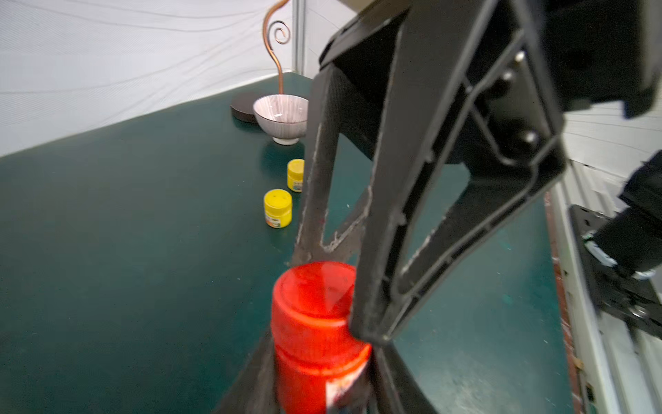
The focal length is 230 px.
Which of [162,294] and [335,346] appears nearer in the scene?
[335,346]

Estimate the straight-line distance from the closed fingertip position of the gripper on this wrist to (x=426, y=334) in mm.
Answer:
175

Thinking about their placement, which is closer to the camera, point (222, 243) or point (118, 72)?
point (222, 243)

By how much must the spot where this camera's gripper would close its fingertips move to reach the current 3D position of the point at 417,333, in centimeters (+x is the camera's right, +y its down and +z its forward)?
(8.6, 7.0, 12.9)

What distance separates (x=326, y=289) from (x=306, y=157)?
49 millimetres

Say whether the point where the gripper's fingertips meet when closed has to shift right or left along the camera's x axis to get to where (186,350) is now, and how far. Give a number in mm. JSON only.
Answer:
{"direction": "left", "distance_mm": 118}

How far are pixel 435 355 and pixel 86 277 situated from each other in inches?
13.40

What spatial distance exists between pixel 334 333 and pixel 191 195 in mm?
318

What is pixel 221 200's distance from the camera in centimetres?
31.7

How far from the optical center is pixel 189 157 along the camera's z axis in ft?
1.24

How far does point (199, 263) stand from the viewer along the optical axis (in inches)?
9.80

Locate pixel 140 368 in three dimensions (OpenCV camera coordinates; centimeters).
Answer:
(-14.7, 12.4, 18.1)

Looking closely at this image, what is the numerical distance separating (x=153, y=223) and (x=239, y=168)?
13.5cm

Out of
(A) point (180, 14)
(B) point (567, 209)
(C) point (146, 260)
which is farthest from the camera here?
(A) point (180, 14)

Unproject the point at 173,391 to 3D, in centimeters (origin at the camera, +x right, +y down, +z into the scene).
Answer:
(-11.6, 13.5, 17.4)

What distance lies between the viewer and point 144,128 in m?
0.42

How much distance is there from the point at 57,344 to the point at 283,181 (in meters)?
0.27

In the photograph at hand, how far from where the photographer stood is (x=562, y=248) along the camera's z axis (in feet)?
1.08

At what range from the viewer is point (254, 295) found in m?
0.23

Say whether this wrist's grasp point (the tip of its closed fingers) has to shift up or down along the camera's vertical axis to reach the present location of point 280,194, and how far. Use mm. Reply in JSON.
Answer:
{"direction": "up", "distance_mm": 57}

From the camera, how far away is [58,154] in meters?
0.35

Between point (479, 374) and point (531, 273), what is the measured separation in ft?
0.52

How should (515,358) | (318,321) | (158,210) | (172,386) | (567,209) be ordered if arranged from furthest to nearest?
(567,209) → (158,210) → (515,358) → (172,386) → (318,321)

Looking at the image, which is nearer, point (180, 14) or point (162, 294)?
point (162, 294)

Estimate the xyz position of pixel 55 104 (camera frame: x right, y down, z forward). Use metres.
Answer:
(-0.423, -0.140, 0.359)

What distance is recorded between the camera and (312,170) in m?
0.09

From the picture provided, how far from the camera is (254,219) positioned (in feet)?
0.98
